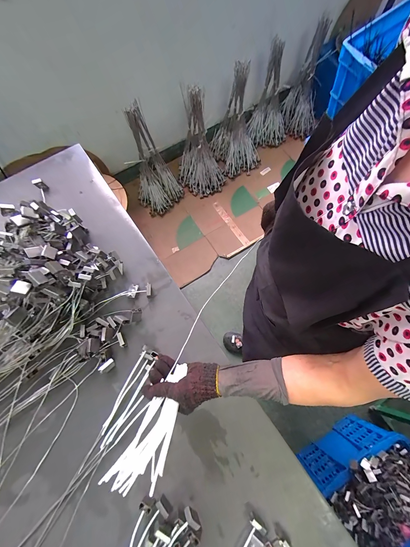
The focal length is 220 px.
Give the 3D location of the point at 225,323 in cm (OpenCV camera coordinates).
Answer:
(13.0, 31.5, 133.7)

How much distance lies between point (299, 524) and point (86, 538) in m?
0.438

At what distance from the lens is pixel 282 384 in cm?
35.4

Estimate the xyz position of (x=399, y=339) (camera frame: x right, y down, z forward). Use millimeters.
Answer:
(201, 69, 211)

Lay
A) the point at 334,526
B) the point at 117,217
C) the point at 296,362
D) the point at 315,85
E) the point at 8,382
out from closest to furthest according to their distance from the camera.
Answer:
the point at 296,362
the point at 334,526
the point at 8,382
the point at 117,217
the point at 315,85

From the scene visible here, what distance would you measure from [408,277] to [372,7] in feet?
7.200

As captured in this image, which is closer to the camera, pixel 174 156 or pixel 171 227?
pixel 171 227

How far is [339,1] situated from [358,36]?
0.819 metres

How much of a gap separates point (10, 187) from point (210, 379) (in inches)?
33.34

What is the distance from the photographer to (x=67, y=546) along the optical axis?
428 mm

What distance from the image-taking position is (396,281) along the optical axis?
183 mm

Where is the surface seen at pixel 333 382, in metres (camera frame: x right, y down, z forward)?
(0.201, 0.171, 0.320)

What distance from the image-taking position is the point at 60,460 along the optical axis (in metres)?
0.494

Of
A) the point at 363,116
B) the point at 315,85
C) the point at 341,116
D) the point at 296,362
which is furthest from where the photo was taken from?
the point at 315,85

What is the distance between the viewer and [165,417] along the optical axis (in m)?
0.391

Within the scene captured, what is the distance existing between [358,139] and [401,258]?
12.8 centimetres

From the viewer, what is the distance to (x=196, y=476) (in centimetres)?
46.1

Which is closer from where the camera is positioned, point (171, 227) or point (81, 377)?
point (81, 377)

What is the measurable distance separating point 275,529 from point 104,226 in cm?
85.9

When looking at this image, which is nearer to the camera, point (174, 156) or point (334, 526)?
point (334, 526)

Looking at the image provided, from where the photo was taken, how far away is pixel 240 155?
159.7cm

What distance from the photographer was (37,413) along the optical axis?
0.526 m

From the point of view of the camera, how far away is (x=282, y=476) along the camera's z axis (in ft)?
1.489
